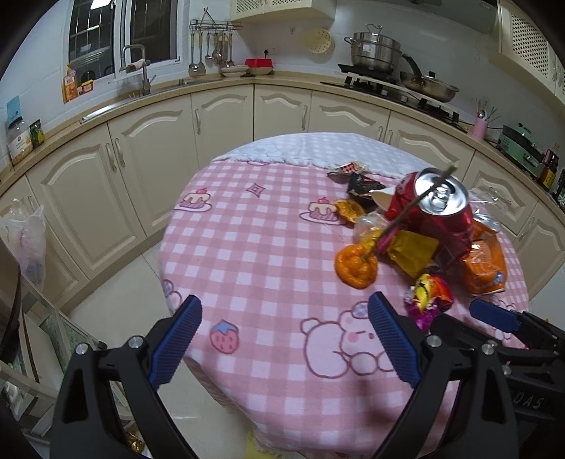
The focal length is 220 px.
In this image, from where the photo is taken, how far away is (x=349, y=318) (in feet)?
0.514

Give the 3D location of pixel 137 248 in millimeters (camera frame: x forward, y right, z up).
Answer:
(996, -809, -64)

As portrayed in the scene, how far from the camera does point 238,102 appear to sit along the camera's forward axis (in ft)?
3.478

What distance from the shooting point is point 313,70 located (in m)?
1.284

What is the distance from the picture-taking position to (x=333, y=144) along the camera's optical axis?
1.366 feet

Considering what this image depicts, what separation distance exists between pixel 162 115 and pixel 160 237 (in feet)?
2.182

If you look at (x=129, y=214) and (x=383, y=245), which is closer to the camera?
(x=383, y=245)

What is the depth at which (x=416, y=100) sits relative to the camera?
0.848m

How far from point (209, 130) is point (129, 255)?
2.658ft

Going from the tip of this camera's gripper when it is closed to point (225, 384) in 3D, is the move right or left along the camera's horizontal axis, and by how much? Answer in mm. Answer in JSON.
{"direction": "left", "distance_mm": 39}

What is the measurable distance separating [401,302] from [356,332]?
0.054m

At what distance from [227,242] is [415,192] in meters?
0.175

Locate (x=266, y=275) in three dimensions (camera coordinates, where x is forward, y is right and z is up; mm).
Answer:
(182, -15, -33)

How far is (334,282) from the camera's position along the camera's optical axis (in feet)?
0.592

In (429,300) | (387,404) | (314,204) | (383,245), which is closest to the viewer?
(387,404)

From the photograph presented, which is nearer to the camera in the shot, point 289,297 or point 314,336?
point 314,336

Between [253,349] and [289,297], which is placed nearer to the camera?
[253,349]

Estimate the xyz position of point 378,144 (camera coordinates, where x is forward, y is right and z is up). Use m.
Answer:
(0.454, 0.224, 0.220)

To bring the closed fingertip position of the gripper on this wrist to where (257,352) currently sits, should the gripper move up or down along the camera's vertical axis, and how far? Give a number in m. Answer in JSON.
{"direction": "down", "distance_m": 0.046}

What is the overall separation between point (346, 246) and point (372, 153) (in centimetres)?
29.6

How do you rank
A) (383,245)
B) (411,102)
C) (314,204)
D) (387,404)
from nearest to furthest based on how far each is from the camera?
(387,404) < (383,245) < (314,204) < (411,102)

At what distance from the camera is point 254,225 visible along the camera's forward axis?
226mm

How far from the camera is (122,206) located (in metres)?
0.810

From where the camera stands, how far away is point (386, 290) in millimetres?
176

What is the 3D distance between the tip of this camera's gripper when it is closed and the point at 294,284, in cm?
4.8

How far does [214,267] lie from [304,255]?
0.273ft

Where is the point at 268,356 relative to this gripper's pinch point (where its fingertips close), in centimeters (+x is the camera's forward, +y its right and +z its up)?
(0.2, -1.1, -4.7)
